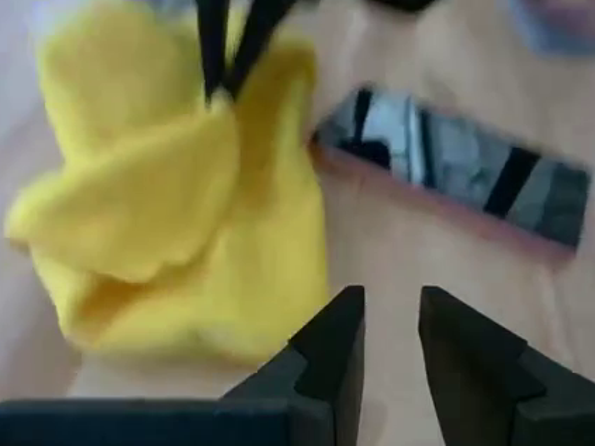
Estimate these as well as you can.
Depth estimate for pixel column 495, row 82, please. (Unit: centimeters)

35

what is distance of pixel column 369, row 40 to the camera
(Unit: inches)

15

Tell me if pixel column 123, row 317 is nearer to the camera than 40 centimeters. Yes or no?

yes

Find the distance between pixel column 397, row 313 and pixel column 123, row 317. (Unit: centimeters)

11

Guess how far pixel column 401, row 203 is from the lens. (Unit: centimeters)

25

